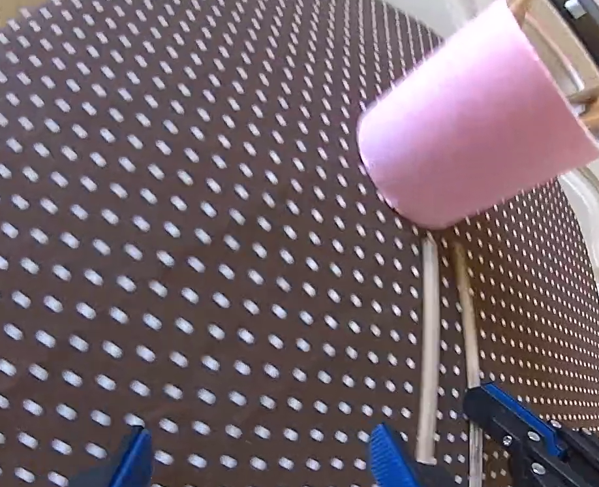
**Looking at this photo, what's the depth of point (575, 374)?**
11.1 inches

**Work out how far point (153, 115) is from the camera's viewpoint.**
6.3 inches

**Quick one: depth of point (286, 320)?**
6.2 inches

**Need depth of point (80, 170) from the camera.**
5.4 inches

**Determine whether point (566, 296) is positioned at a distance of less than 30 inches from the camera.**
Yep

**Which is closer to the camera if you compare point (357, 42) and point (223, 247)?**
Point (223, 247)

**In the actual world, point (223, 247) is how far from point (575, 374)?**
12.7 inches

